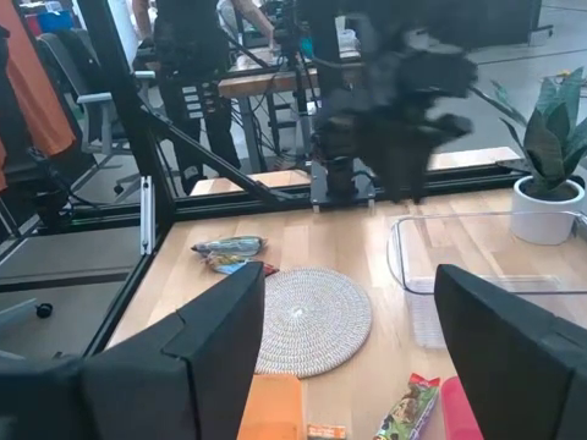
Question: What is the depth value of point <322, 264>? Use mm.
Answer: About 625 mm.

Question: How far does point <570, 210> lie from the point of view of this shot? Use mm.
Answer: Its depth is about 537 mm.

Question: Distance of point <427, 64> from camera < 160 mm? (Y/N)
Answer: N.

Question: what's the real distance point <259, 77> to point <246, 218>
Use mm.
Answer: My estimate is 1249 mm.

